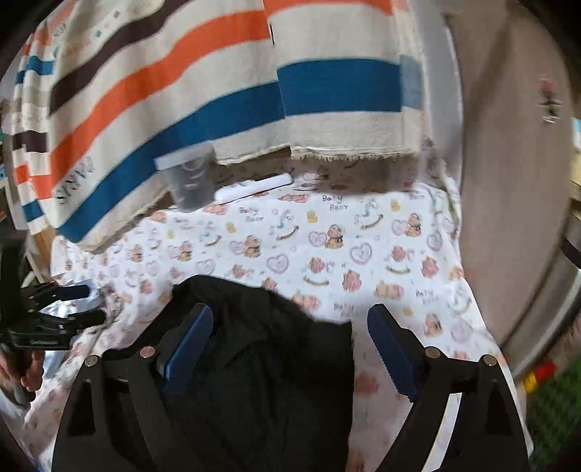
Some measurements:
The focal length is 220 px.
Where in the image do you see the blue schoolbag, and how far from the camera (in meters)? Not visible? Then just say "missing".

missing

